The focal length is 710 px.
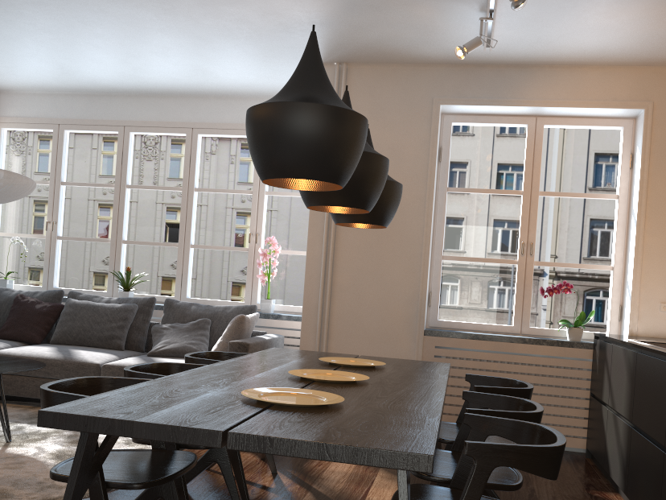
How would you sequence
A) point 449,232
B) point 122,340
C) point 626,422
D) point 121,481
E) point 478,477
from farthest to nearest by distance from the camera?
point 449,232
point 122,340
point 626,422
point 121,481
point 478,477

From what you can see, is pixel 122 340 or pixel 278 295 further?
pixel 278 295

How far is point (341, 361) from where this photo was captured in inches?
151

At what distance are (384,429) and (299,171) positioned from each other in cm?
84

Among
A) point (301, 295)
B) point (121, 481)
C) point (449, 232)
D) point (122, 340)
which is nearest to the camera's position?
point (121, 481)

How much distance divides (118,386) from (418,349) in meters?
2.96

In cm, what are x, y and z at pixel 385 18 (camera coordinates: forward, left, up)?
(456, -33, 145)

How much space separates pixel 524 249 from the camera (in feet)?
17.8

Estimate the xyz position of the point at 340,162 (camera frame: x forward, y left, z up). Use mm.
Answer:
(2292, -24, 279)

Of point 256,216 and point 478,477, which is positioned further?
point 256,216

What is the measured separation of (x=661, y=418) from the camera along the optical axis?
3248 millimetres

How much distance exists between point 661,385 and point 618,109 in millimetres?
2535

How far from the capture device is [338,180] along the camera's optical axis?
91.7 inches

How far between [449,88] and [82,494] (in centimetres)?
416

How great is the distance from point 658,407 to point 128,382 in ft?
7.88

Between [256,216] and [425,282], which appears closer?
[425,282]

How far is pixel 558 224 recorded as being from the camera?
51.4 m

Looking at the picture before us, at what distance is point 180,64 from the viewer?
5.83m

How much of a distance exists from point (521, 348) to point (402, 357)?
2.84 ft

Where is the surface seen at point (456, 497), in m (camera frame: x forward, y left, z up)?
(2.35, -0.41, -0.83)

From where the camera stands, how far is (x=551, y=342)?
16.8 ft

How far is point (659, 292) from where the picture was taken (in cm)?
501

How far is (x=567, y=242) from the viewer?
51.1 m
